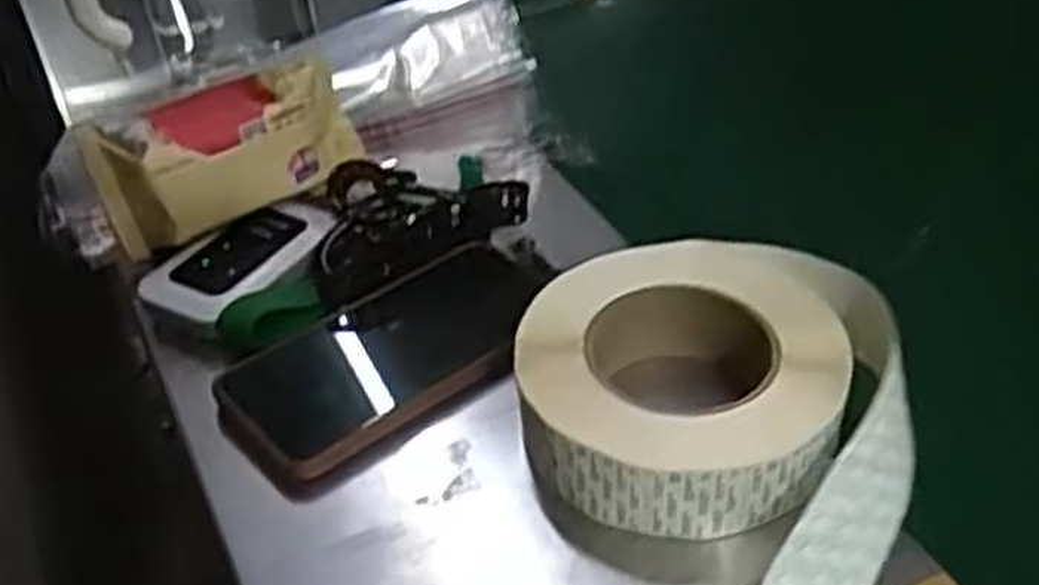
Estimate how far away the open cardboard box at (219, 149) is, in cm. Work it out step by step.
Edge pixels: (99, 198), (337, 96)
Real size across the line of sight ≈ 13.4 cm
Size in pixels = sqrt((337 - 99)^2 + (198 - 96)^2) = 259 px
Focal length ≈ 1100 px
Depth = focal length * real size / size in pixels = 1100 * 13.4 / 259 = 56.9 cm
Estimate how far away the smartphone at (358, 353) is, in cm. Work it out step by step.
Edge pixels: (234, 442), (542, 284)
Real size across the line of sight ≈ 16.1 cm
Size in pixels = sqrt((542 - 234)^2 + (442 - 284)^2) = 346 px
Depth = focal length * real size / size in pixels = 1100 * 16.1 / 346 = 51.2 cm
